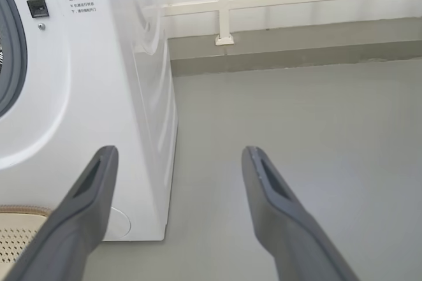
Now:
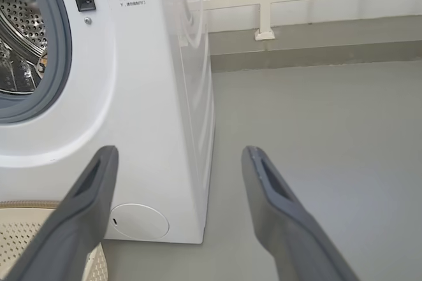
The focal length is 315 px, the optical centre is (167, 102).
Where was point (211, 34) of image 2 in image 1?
[171, 39]
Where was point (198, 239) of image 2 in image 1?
[160, 236]
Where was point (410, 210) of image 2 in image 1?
[353, 199]
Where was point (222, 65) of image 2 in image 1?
[183, 69]
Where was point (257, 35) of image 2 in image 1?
[217, 40]
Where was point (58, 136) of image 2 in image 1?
[17, 140]
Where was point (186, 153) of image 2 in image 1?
[142, 152]
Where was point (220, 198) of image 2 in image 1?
[181, 196]
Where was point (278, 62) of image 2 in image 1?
[238, 66]
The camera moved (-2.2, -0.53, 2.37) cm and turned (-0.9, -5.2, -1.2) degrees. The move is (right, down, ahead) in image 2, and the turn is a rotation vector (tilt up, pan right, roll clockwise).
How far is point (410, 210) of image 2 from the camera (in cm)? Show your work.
Match in image 1: (353, 199)
Lens distortion: too large to triangulate
Estimated depth ≈ 55.2 cm
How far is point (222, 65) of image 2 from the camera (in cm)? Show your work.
Match in image 1: (183, 69)
Lens distortion: small
Corrected for the turn = (183, 69) rotated by (0.9, 5.2, 1.2) degrees = (213, 64)
Parallax in x = 213 - 222 = -9 px, too small to triangulate
Estimated depth ≈ 109.1 cm
